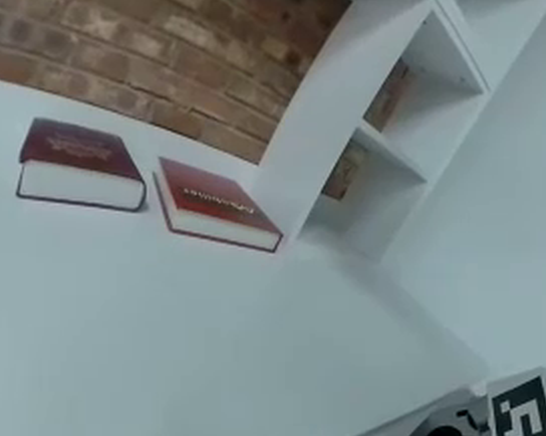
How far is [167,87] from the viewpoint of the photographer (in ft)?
2.13

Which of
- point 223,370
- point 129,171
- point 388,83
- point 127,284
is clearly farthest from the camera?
point 388,83

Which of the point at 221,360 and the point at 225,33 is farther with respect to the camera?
the point at 225,33

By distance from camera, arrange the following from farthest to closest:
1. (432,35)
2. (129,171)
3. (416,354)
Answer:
(432,35)
(129,171)
(416,354)

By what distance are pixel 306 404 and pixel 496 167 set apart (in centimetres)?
86.9

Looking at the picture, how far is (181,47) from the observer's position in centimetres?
62.5

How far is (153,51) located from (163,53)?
2.0 cm

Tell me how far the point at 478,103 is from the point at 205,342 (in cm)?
71.6

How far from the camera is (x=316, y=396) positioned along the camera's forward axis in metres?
0.23

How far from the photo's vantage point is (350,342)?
0.33 m

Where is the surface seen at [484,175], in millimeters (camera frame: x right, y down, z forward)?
(601, -156, 758)

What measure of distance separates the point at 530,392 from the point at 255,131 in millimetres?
742

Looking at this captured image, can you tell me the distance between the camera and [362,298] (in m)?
0.48

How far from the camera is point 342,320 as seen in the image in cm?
38.2

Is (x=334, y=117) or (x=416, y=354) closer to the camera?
(x=416, y=354)

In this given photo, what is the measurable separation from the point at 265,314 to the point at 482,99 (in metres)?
0.66

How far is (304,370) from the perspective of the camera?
25.9cm

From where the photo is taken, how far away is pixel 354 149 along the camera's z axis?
0.86m

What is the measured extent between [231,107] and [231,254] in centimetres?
41.0

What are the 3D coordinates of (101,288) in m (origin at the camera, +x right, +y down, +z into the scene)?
(-0.152, 0.053, 0.264)

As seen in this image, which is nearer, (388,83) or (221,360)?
(221,360)

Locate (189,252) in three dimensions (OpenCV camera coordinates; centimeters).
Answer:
(-10.3, 4.0, 39.3)

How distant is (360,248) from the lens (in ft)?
2.44
